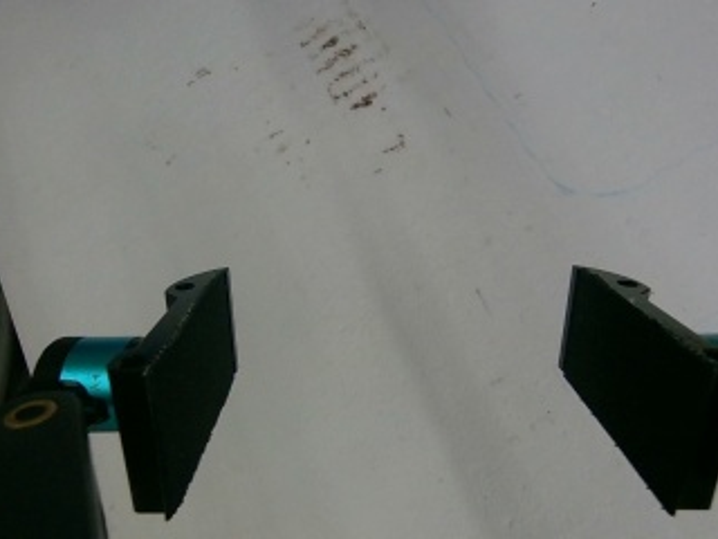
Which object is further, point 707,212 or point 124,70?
point 124,70

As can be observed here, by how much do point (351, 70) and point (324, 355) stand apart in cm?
16.4

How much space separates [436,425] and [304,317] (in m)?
0.09

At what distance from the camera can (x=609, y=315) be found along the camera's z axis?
0.09 m

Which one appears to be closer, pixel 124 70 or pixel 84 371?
pixel 84 371

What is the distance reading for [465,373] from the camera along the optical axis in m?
0.24

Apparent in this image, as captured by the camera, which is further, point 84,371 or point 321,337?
point 321,337

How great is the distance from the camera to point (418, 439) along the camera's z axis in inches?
9.23

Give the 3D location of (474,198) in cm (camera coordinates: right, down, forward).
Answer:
(6.0, -3.7, 25.7)

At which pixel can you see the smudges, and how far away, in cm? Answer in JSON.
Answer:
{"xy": [344, 57], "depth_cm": 28.6}

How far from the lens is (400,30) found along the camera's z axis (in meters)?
0.28

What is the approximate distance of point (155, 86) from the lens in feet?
0.98

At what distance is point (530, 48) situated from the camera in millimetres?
273

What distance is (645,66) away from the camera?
0.862 ft

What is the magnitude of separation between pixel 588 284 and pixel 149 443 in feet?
0.27

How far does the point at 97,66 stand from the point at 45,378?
11.85 inches

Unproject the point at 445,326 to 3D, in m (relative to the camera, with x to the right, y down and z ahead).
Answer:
(0.043, 0.029, 0.244)

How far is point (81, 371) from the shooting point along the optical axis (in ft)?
0.24
